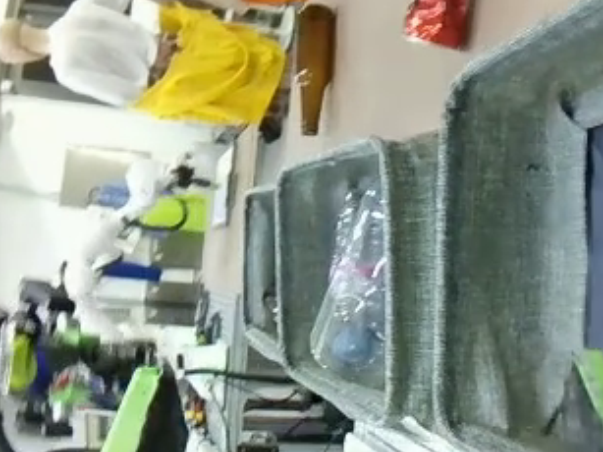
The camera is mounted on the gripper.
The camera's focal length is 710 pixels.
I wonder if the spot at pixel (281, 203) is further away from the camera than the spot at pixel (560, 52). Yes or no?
yes

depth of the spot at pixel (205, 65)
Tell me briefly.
8.9 feet.

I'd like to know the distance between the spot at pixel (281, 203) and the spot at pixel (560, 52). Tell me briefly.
About 1.5 feet, straight-line.

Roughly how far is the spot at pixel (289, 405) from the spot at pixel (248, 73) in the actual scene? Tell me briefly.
Approximately 4.2 feet.

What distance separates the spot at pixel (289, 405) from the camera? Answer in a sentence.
It's 8.3 feet away.

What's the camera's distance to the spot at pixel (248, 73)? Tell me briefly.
About 9.1 feet from the camera.

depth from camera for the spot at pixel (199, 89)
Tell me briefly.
Roughly 8.9 feet from the viewpoint.

